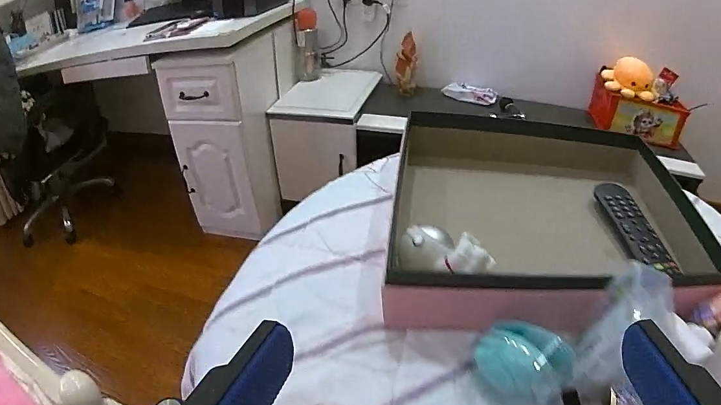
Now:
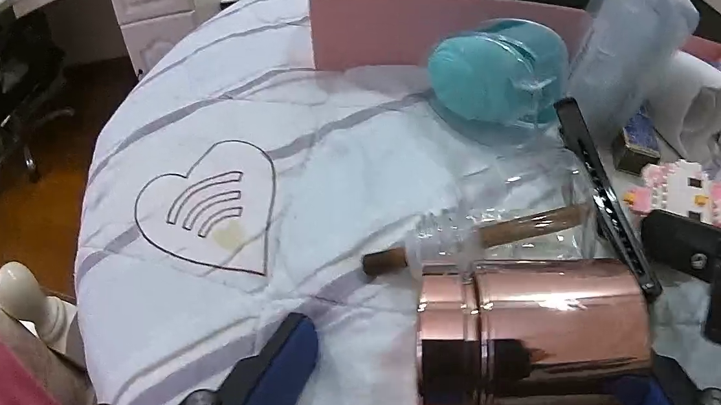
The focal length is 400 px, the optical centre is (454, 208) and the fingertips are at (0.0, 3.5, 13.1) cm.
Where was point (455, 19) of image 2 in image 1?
[495, 306]
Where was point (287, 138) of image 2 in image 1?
out of view
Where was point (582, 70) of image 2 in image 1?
[584, 366]
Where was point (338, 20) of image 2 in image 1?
[403, 302]
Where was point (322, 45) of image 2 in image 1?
[390, 314]
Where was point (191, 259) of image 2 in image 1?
out of view
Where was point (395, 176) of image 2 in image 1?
out of view
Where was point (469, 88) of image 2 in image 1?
[503, 378]
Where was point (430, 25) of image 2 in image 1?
[474, 311]
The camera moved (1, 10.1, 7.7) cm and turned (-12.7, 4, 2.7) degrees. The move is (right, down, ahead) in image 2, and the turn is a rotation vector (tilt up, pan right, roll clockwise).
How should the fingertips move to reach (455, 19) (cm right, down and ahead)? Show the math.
Match in image 1: (495, 306)
Lens distortion: too large to triangulate
Estimated depth ≈ 18.8 cm
Right of the camera ≈ 0.1 cm
Down from the camera ≈ -9.6 cm
From the fingertips = (right, down, depth) − fingertips = (0.1, -9.6, 18.8) − (0.0, 3.5, 13.1) = (0.1, -13.1, 5.7) cm
Would closing now pinch that exact spot? no
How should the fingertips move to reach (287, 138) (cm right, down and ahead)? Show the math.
Match in image 1: out of view, so can't triangulate
Estimated depth ≈ 15.8 cm
Right of the camera ≈ -7.1 cm
Down from the camera ≈ -3.0 cm
From the fingertips = (right, down, depth) − fingertips = (-7.1, -3.0, 15.8) − (0.0, 3.5, 13.1) = (-7.1, -6.5, 2.7) cm
Would closing now pinch that exact spot? no
